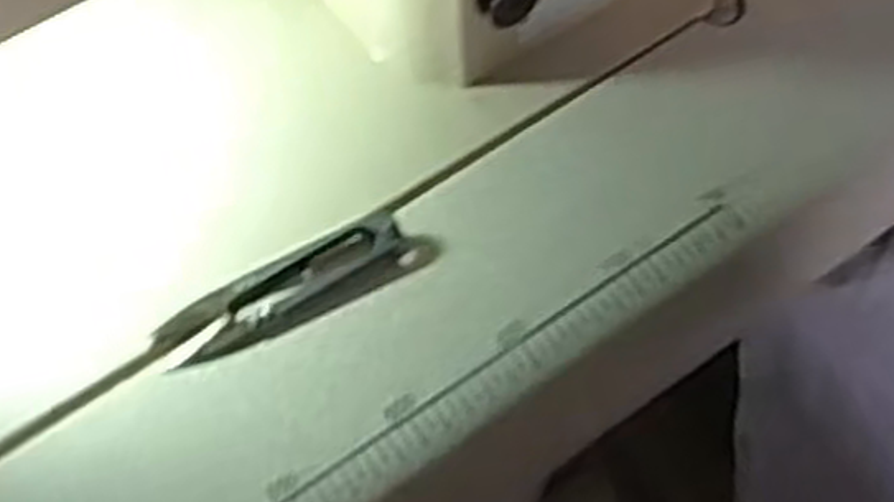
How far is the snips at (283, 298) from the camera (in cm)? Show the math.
Edge pixels: (158, 356), (405, 233)
Physical span: about 10.5 cm
Span in the image = sqrt((405 - 158)^2 + (356 - 233)^2) = 276 px
Focal length: about 1250 px
Distance = focal length * physical span / span in the image = 1250 * 10.5 / 276 = 47.6 cm
